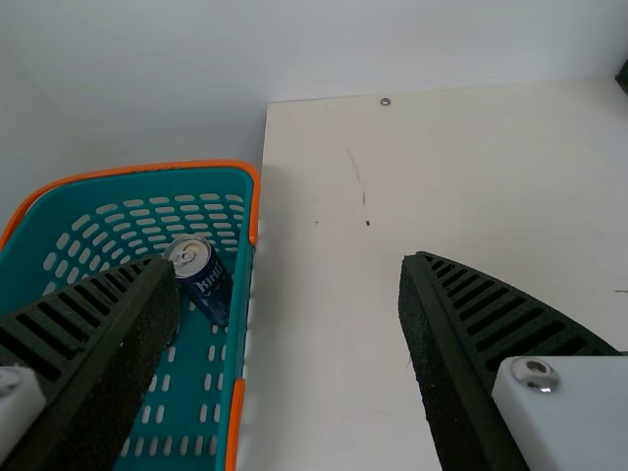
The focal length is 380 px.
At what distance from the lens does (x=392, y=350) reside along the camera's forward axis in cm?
35.2

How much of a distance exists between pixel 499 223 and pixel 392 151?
155mm

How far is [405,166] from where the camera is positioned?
0.472 m

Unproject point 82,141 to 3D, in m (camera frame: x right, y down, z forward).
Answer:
(-0.369, -0.140, 0.605)

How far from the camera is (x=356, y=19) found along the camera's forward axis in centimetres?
46.3

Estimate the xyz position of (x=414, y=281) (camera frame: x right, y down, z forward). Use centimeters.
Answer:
(2.7, 1.4, 10.5)

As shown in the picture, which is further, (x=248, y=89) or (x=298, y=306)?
(x=248, y=89)

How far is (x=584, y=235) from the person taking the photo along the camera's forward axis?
15.63 inches

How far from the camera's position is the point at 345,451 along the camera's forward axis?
312 mm

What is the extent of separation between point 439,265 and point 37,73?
618mm

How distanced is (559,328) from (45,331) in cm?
11.2

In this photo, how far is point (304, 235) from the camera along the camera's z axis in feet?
1.412

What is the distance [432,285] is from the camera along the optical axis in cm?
10.2

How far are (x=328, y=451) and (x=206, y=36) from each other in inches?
18.94

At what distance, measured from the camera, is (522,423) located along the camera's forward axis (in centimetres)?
6.2

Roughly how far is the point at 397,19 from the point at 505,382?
492mm

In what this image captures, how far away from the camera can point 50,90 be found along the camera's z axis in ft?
1.755

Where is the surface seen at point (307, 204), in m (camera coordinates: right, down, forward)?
(-0.008, -0.030, 0.454)

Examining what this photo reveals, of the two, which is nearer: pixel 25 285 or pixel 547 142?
pixel 25 285

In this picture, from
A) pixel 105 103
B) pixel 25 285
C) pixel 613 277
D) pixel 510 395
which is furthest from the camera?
pixel 105 103

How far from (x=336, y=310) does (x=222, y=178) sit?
0.204 m

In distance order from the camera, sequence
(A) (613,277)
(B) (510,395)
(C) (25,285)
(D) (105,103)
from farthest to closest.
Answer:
(D) (105,103) → (C) (25,285) → (A) (613,277) → (B) (510,395)

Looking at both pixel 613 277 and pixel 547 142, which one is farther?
pixel 547 142
